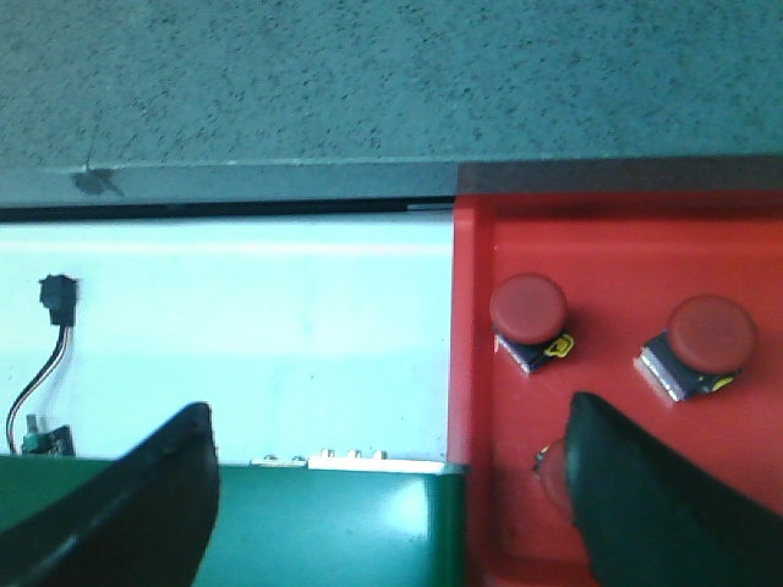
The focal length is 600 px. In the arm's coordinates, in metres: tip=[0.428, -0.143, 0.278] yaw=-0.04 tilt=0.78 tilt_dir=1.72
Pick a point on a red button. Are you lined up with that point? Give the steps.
Red button: pixel (711, 329)
Where the gripper would land if lowered straight down: (484, 505)
Error right in the image ≈ 0.114 m
Error up in the image ≈ 0.073 m
Image right, in the arm's axes = (cos(yaw), sin(yaw)) = (cos(-0.04), sin(-0.04)) = (0.999, -0.040)
Image up, in the arm's axes = (-sin(yaw), cos(yaw)) = (0.040, 0.999)
Move = error right × image right + error up × image up = 0.114 × (0.999, -0.040) + 0.073 × (0.040, 0.999) = (0.117, 0.068) m
New position = tip + move = (0.428, -0.143) + (0.117, 0.068) = (0.545, -0.075) m
Length of the move = √(0.117² + 0.068²) = 0.135 m
Lined up (within 0.02 m)? 0.135 ≥ 0.02, so no
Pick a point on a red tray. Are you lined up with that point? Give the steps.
Red tray: pixel (627, 256)
Where the gripper would land if lowered straight down: (484, 505)
Error right in the image ≈ 0.098 m
Error up in the image ≈ 0.144 m
Image right, in the arm's axes = (cos(yaw), sin(yaw)) = (cos(-0.04), sin(-0.04)) = (0.999, -0.040)
Image up, in the arm's axes = (-sin(yaw), cos(yaw)) = (0.040, 0.999)
Move = error right × image right + error up × image up = 0.098 × (0.999, -0.040) + 0.144 × (0.040, 0.999) = (0.104, 0.140) m
New position = tip + move = (0.428, -0.143) + (0.104, 0.140) = (0.532, -0.003) m
Length of the move = √(0.104² + 0.140²) = 0.174 m
Lined up (within 0.02 m)? 0.174 ≥ 0.02, so no
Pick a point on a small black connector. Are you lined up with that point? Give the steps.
Small black connector: pixel (58, 287)
Where the gripper would land if lowered straight down: (484, 505)
Error right in the image ≈ -0.295 m
Error up in the image ≈ 0.155 m
Image right, in the arm's axes = (cos(yaw), sin(yaw)) = (cos(-0.04), sin(-0.04)) = (0.999, -0.040)
Image up, in the arm's axes = (-sin(yaw), cos(yaw)) = (0.040, 0.999)
Move = error right × image right + error up × image up = -0.295 × (0.999, -0.040) + 0.155 × (0.040, 0.999) = (-0.289, 0.167) m
New position = tip + move = (0.428, -0.143) + (-0.289, 0.167) = (0.139, 0.024) m
Length of the move = √((-0.289)² + 0.167²) = 0.334 m
Lined up (within 0.02 m)? 0.334 ≥ 0.02, so no
